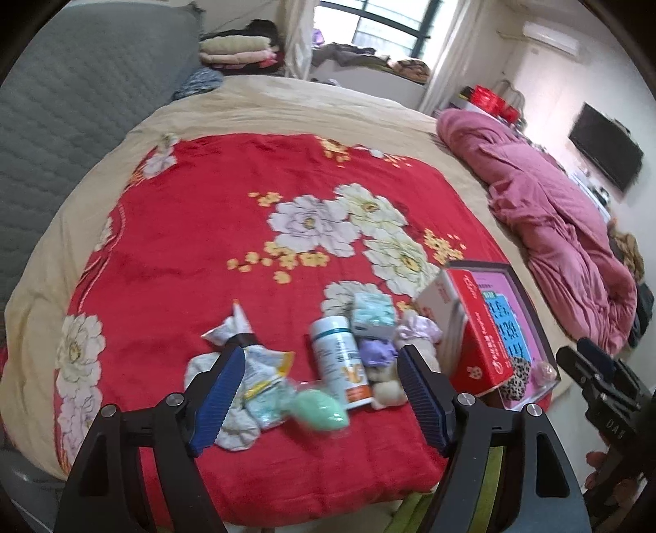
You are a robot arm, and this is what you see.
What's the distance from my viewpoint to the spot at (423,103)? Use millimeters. Roughly 2303 millimeters from the viewpoint.
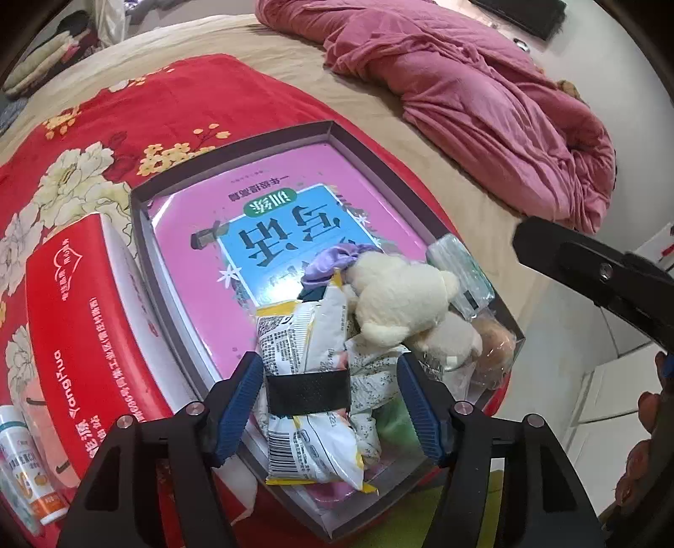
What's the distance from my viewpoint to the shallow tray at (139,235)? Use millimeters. Roughly 156 millimeters from the viewpoint.
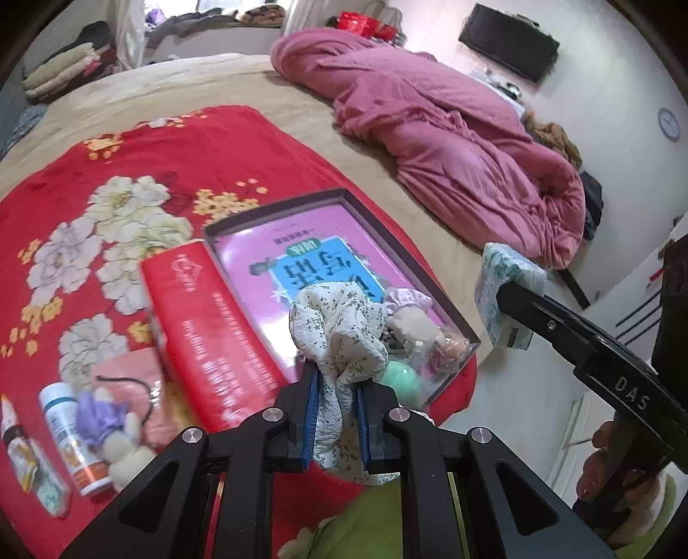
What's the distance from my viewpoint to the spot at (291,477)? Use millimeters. Roughly 190 millimeters from the viewpoint.
